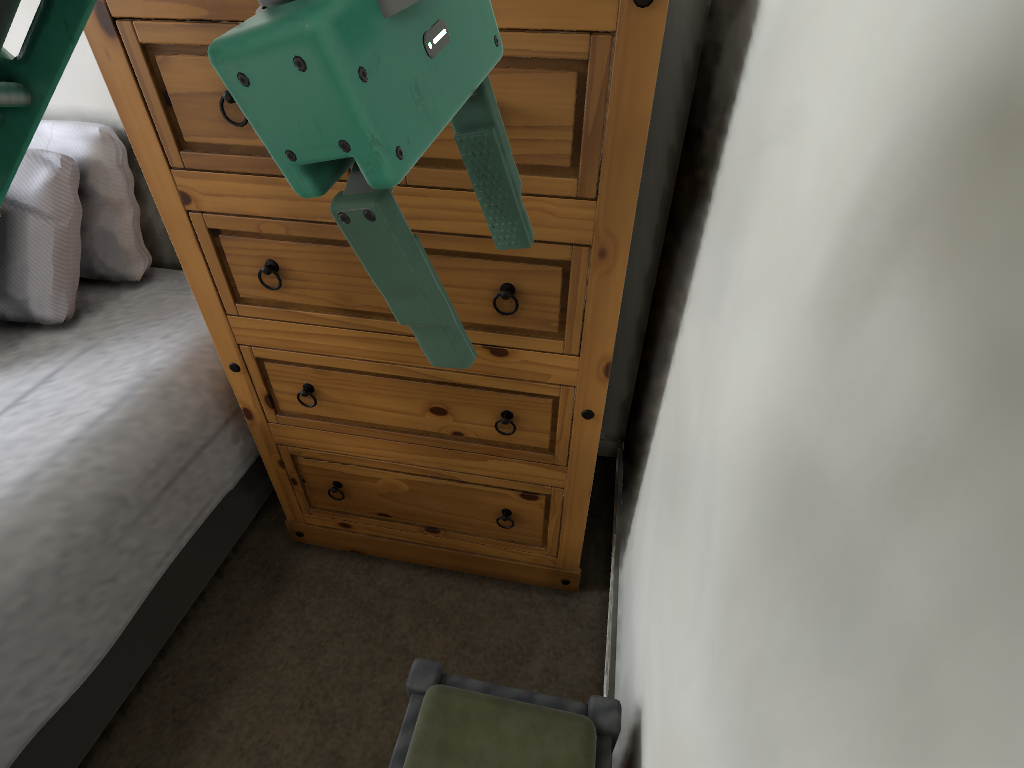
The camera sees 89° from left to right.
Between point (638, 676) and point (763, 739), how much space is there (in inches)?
21.54

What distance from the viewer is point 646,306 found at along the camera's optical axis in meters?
1.36

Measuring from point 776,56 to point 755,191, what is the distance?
12.3 cm

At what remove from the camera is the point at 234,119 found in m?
0.75

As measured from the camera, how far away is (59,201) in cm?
119.8

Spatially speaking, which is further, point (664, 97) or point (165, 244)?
point (165, 244)

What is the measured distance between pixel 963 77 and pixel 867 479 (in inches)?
6.86

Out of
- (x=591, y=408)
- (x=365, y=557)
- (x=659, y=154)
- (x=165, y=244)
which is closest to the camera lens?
(x=591, y=408)

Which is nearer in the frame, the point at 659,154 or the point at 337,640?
the point at 659,154

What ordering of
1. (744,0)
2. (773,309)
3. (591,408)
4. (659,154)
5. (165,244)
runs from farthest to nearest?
1. (165,244)
2. (659,154)
3. (591,408)
4. (744,0)
5. (773,309)

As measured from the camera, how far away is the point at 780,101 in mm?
458

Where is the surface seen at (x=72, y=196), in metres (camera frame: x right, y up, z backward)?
(-1.026, 0.438, -1.218)

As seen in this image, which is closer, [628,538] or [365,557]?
[628,538]

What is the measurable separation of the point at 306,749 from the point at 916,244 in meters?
1.30

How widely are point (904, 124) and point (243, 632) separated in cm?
147.5

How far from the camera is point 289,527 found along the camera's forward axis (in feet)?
4.58

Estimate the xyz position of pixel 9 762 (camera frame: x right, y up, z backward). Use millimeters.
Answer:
(-798, -601, -829)

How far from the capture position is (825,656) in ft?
0.86

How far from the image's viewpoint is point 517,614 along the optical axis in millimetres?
1282

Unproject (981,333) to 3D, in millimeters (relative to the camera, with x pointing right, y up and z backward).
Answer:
(167, 18, -185)

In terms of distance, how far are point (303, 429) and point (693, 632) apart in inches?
35.61

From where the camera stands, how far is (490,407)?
100.3 centimetres

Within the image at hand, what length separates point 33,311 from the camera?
120.8 centimetres
